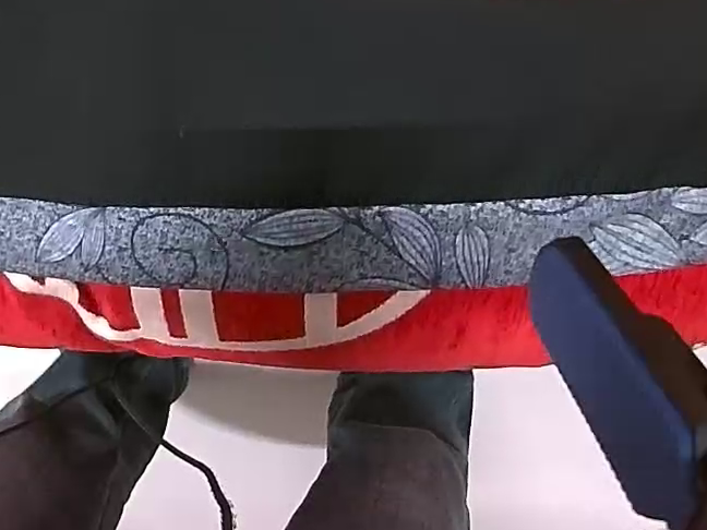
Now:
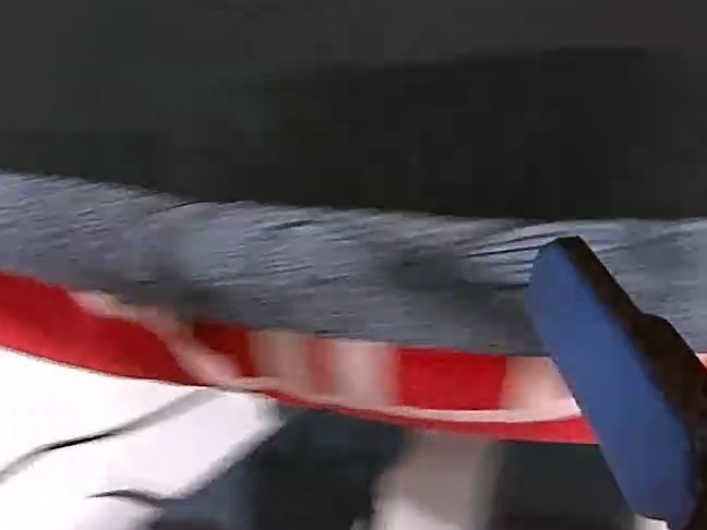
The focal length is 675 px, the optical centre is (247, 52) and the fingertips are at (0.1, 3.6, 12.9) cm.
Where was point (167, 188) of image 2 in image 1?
[70, 199]
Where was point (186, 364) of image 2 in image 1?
[81, 324]
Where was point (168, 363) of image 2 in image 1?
[70, 325]
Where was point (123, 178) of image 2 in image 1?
[41, 194]
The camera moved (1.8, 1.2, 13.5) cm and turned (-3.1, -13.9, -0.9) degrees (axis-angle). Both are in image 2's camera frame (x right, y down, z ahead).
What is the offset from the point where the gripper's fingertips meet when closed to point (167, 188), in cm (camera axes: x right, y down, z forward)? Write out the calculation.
Match in image 1: (70, 199)
Lens distortion: too large to triangulate
Depth by eye ≈ 21.5 cm
Right of the camera = (x - centre x) * depth / focal length = (167 - 247) * 21.5 / 675 = -2.5 cm
Down from the camera = (y - centre y) * depth / focal length = (188 - 52) * 21.5 / 675 = 4.3 cm
Offset = (right, down, depth) - fingertips = (-2.5, 4.3, 21.5) - (0.1, 3.6, 12.9) = (-2.6, 0.7, 8.6) cm
Would closing now pinch that exact spot? no
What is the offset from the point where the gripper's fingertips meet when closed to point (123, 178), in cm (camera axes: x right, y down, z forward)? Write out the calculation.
Match in image 1: (41, 194)
Lens distortion: too large to triangulate
Depth by eye ≈ 22.2 cm
Right of the camera = (x - centre x) * depth / focal length = (123 - 247) * 22.2 / 675 = -4.1 cm
Down from the camera = (y - centre y) * depth / focal length = (178 - 52) * 22.2 / 675 = 4.1 cm
Offset = (right, down, depth) - fingertips = (-4.1, 4.1, 22.2) - (0.1, 3.6, 12.9) = (-4.2, 0.5, 9.3) cm
Would closing now pinch that exact spot? no
